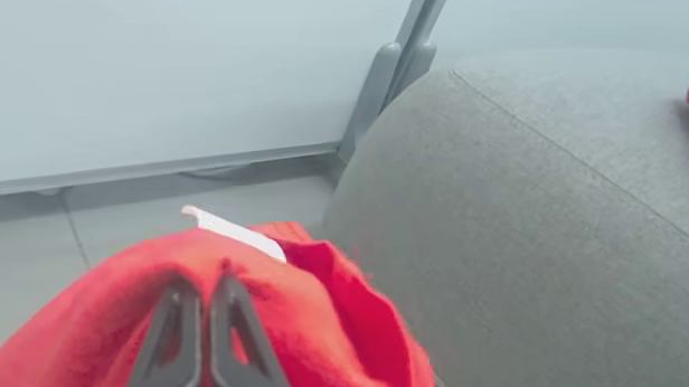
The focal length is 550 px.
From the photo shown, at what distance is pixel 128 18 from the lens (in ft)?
1.85

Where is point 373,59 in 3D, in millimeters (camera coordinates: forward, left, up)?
(848, -38, 192)

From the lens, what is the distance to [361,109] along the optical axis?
899mm

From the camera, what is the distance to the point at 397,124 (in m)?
0.55

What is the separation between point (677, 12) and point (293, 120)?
34.80 inches

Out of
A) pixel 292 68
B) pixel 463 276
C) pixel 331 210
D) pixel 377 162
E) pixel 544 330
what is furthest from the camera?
pixel 292 68

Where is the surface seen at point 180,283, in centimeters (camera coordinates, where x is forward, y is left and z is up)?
(9.0, 2.8, -1.5)

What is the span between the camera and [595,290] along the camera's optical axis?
0.41m

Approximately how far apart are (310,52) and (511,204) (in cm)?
40.5

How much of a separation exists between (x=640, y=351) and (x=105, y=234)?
57.7 centimetres

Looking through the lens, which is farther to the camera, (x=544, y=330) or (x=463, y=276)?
(x=463, y=276)

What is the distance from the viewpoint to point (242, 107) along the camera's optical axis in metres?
0.74

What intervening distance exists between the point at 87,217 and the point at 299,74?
0.35 metres

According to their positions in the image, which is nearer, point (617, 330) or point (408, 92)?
point (617, 330)

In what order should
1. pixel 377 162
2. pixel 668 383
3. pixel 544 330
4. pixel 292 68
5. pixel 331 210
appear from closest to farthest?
pixel 668 383, pixel 544 330, pixel 377 162, pixel 331 210, pixel 292 68

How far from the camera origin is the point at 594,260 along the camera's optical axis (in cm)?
40.9

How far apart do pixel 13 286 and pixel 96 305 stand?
0.58 m

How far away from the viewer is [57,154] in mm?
605

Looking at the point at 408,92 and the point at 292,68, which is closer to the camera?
the point at 408,92

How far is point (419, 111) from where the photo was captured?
531 mm

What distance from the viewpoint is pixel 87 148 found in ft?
2.06

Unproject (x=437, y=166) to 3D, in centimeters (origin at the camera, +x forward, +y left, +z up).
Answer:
(49.9, -7.7, 2.2)

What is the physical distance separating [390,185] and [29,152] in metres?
0.41
